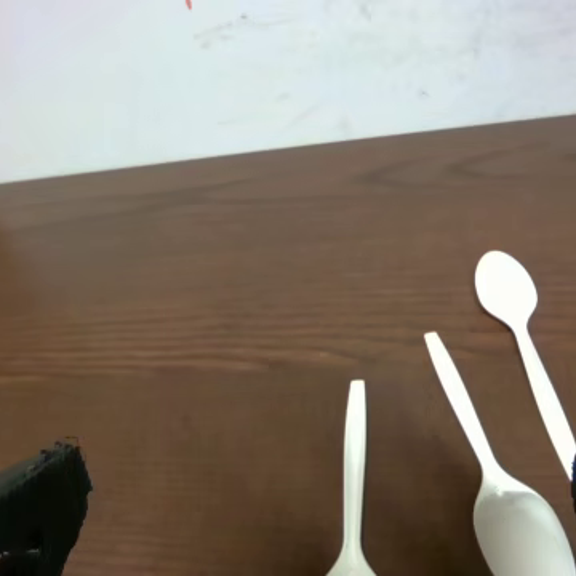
If the image were mistakenly rotated 180 degrees, which side of centre would the white handle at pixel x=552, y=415 land on, left or right? left
Suppose a hand presses on the camera-view left side of the white handle and shoves it sideways; will the white handle go away from the gripper or toward the gripper? away from the gripper
